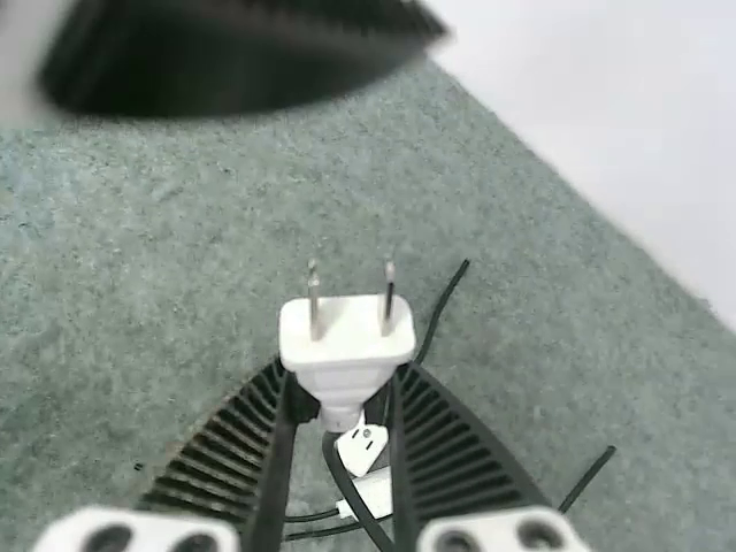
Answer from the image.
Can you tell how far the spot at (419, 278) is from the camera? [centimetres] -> 41.4
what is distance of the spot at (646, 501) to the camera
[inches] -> 16.4
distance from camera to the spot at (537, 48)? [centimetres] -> 42.3
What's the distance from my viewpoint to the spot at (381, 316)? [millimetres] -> 99
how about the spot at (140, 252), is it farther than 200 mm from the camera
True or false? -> True
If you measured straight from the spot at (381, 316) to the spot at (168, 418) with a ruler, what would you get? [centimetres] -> 27.4
